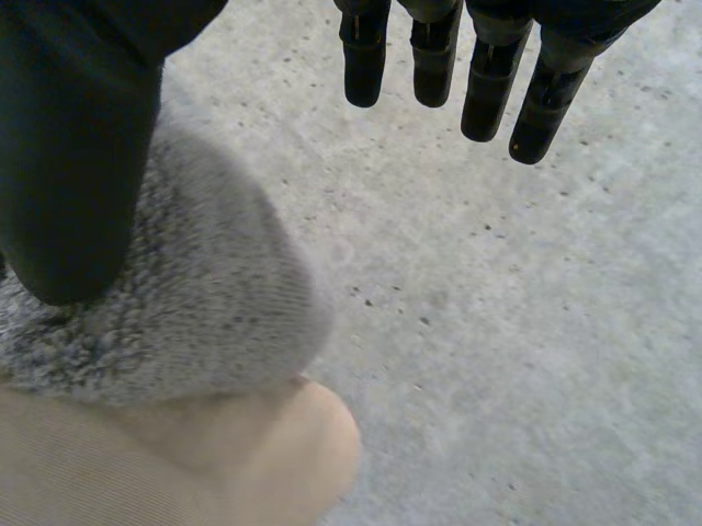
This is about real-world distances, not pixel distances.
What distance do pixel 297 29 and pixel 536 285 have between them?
1.525 feet

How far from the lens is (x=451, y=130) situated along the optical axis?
1.854ft

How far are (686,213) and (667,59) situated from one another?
205mm

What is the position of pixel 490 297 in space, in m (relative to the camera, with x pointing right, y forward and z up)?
(0.181, 0.545, -0.048)

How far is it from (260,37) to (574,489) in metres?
0.71

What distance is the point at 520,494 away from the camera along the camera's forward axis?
0.52 m

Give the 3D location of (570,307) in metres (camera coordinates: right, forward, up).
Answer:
(0.281, 0.540, -0.060)

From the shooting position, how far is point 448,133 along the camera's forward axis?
565mm

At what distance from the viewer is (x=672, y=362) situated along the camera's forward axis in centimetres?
52.9

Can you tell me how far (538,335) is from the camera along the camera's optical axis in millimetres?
538

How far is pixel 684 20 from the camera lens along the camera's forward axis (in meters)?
0.57

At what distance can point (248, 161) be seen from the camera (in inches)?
22.49

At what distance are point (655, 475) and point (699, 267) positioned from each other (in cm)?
26.1

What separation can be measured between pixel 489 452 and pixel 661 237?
34.8 centimetres

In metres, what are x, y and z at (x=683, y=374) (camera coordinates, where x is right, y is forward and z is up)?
(0.415, 0.528, -0.142)

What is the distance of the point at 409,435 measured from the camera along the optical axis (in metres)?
0.53

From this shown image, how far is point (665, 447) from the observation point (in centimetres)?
52.1

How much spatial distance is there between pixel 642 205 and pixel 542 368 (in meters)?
0.25
